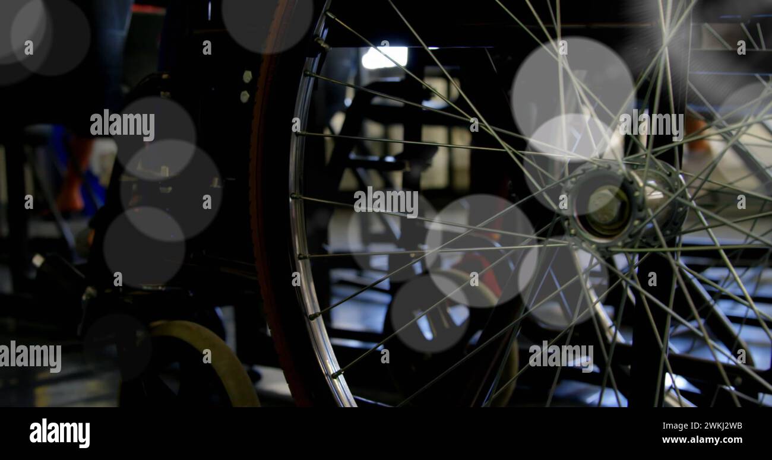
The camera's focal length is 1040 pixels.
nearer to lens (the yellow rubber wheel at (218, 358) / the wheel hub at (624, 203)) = wheel hub
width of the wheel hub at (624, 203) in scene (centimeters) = 6.3
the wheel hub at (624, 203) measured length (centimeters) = 8.8
